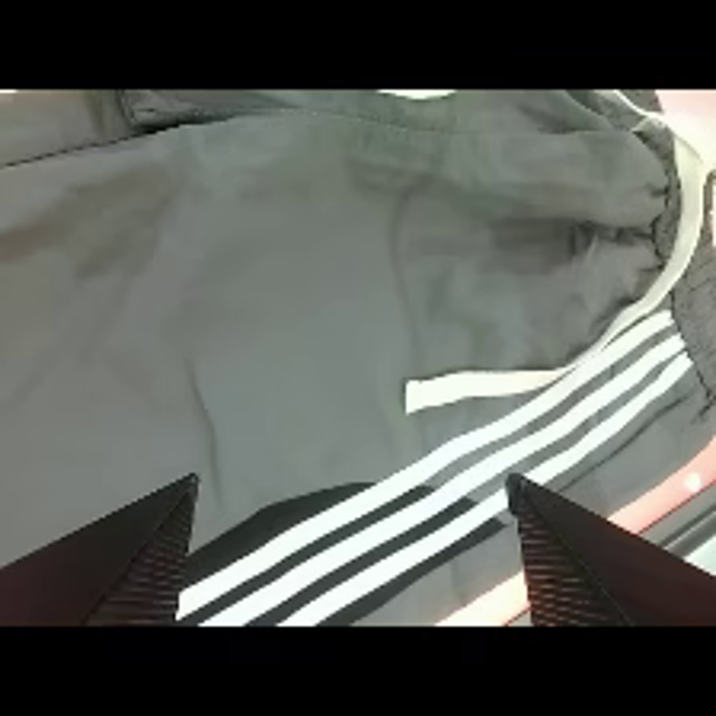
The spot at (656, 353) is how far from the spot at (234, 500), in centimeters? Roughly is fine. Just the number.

28

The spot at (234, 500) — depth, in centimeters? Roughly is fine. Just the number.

35

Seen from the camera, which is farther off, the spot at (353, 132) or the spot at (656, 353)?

spot at (656, 353)

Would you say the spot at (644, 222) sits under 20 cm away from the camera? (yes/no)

No

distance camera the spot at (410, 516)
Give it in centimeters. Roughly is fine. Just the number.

39

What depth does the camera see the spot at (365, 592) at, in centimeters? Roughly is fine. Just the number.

37

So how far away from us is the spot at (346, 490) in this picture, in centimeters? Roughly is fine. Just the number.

38

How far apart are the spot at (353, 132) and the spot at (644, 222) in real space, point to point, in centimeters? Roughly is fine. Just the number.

20

